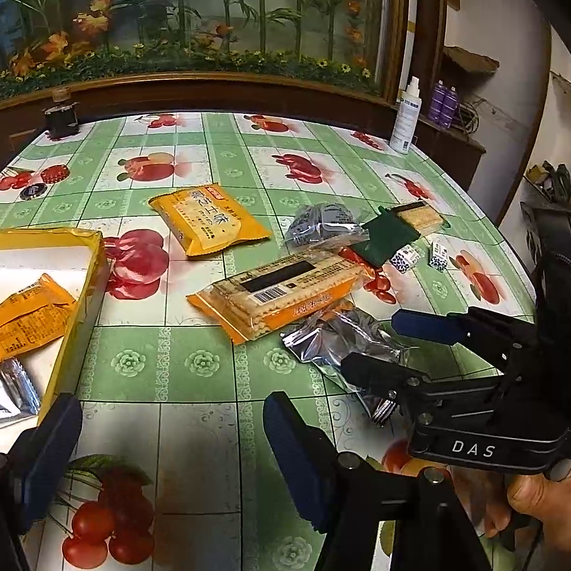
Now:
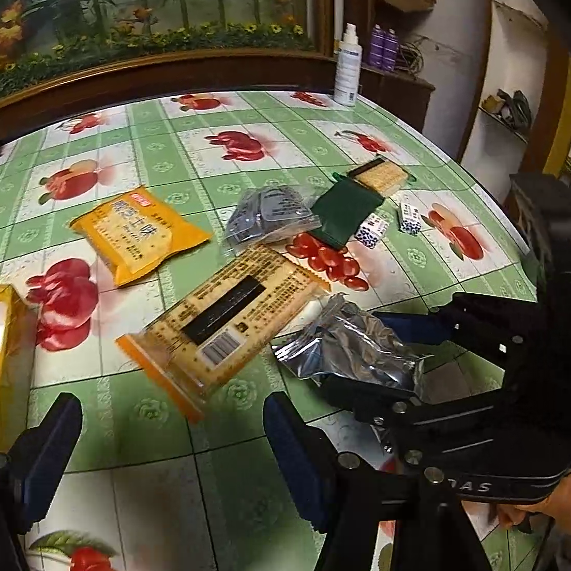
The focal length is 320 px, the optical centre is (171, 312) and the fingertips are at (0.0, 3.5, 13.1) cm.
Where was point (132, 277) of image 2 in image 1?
[203, 252]
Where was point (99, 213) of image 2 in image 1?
[178, 197]
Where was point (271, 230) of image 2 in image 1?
[326, 238]
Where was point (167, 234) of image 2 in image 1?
[237, 224]
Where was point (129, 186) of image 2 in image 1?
[202, 182]
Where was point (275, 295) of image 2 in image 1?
[323, 271]
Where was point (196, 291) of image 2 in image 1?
[259, 267]
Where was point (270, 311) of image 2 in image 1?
[317, 278]
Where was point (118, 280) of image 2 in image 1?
[191, 251]
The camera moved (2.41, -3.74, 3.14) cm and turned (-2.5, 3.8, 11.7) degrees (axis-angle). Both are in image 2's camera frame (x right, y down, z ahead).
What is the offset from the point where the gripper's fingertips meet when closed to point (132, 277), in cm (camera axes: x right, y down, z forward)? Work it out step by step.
Match in image 1: (203, 252)
Lens distortion: small
Corrected for the turn = (203, 252) rotated by (2.5, -3.8, -11.7) degrees = (168, 235)
Parallax in y = 235 − 277 = -42 px
Pixels from centre = 235 − 312 = -77 px
Depth = (focal length × move down − pixels from centre × move ahead) / parallax = (320 × (-3.74) − (-77) × 3.14) / (-42) = (-1196.8 − (-241.78)) / (-42) = -955.02 / (-42) = 22.7 cm
Right of the camera = (x − centre x) × depth / focal length = (132 − 171) × 22.7 / 320 = -2.8 cm
Down from the camera = (y − centre y) × depth / focal length = (277 − 312) × 22.7 / 320 = -2.5 cm
Offset = (right, down, depth) − fingertips = (-2.8, -2.5, 22.7) − (0.0, 3.5, 13.1) = (-2.8, -6.0, 9.6) cm
Between the fingers? no
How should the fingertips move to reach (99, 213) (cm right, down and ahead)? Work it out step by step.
Match in image 1: (178, 197)
Lens distortion: too large to triangulate
Depth ≈ 25.6 cm
Right of the camera ≈ -6.1 cm
Down from the camera ≈ -8.4 cm
Offset = (right, down, depth) − fingertips = (-6.1, -8.4, 25.6) − (0.0, 3.5, 13.1) = (-6.1, -11.9, 12.5) cm
Between the fingers? no
